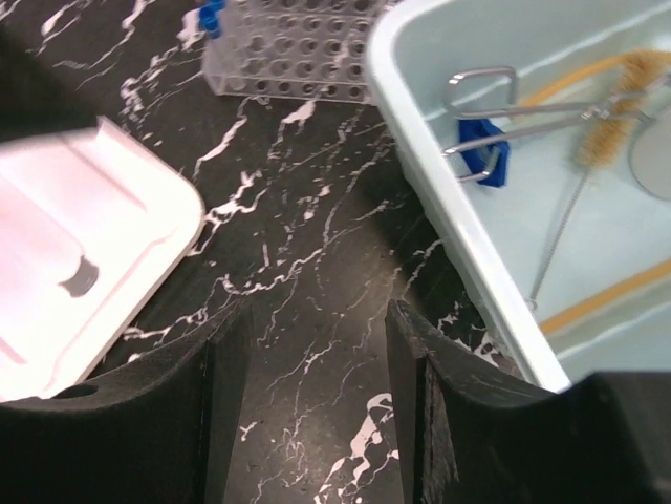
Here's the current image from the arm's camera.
Would lifting the white lid straight up in the picture leave it on the left side of the image?
(a) yes (b) no

(a)

Which way, right or left, should the robot turn its wrist to bring the pale green bin @ x=440, y=209 to the middle of the picture?
(a) left (b) right

(b)

Someone who gets it wrong says the white lid is on which side of the gripper in the camera view, right or left?
(a) right (b) left

(a)

